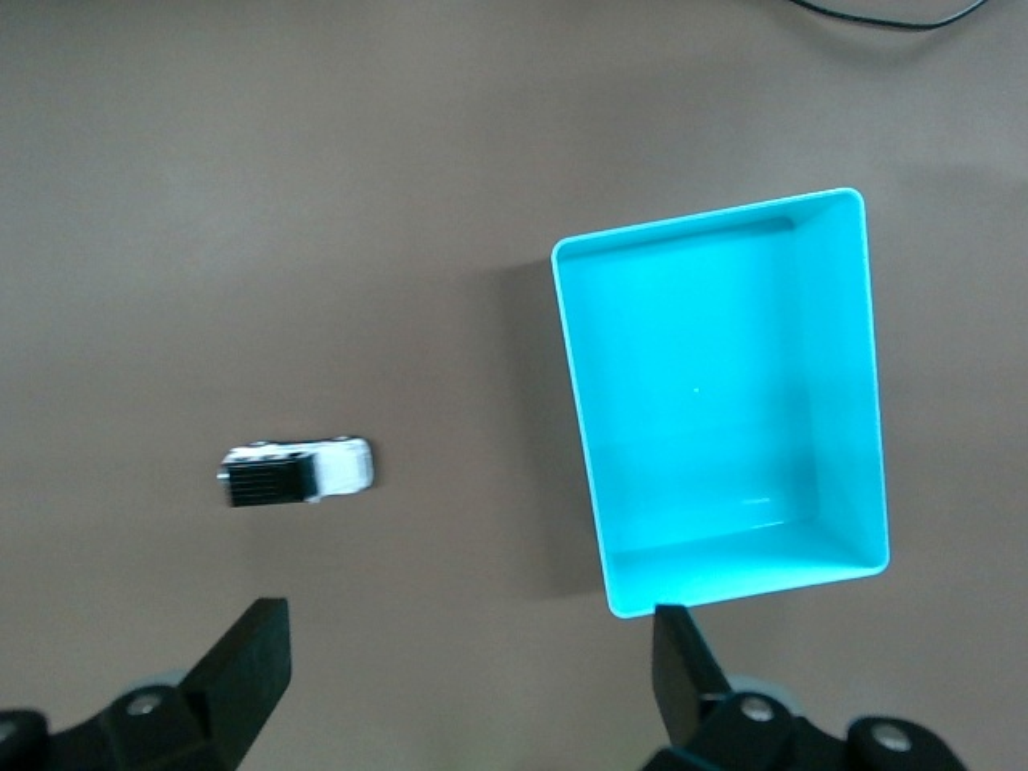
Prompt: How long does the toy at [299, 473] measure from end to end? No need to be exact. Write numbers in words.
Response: fourteen centimetres

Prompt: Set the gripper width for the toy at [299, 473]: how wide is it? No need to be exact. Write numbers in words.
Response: six centimetres

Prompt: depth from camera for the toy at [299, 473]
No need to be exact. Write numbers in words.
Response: fifty-six centimetres

